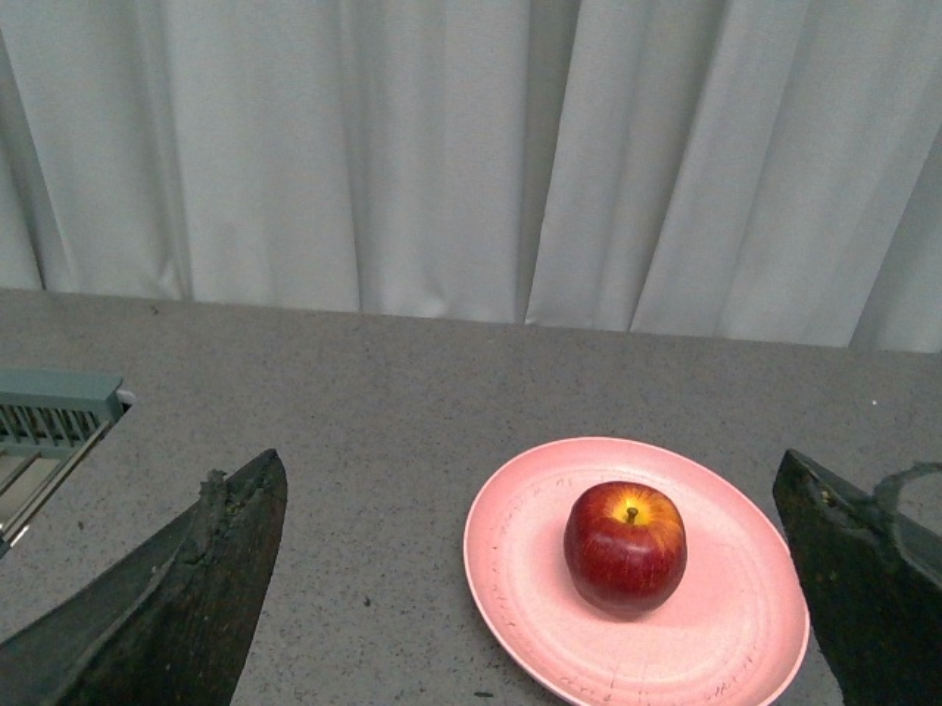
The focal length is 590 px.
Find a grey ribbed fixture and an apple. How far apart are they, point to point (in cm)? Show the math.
Grey ribbed fixture: pixel (44, 433), depth ≈ 57.9 cm
Apple: pixel (626, 549), depth ≈ 35.0 cm
Gap in the image plane ≈ 51.8 cm
Depth gap = 57.9 - 35.0 = 22.9 cm
Total distance = √(gap in the image plane² + depth gap²) = √(51.8² + 22.9²) = 56.6 cm
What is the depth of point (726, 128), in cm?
56.9
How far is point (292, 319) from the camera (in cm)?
69.8
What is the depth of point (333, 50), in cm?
56.3
